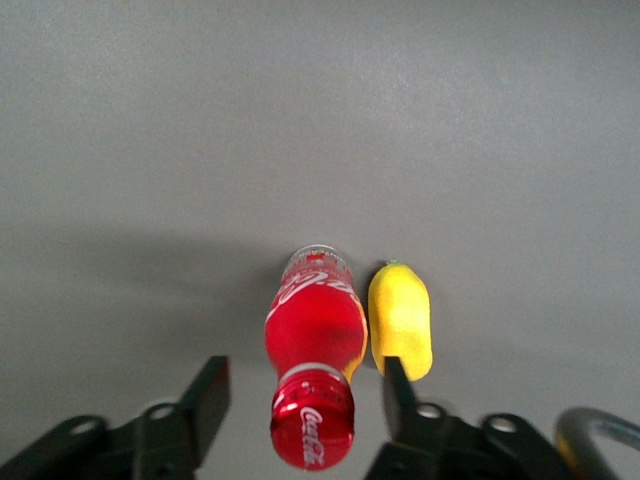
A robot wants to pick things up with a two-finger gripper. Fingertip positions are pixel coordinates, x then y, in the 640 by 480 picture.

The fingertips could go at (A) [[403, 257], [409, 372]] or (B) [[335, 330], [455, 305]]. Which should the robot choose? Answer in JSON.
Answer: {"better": "A", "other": "blocked"}

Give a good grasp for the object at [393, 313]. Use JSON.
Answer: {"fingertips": [[380, 360], [426, 263]]}

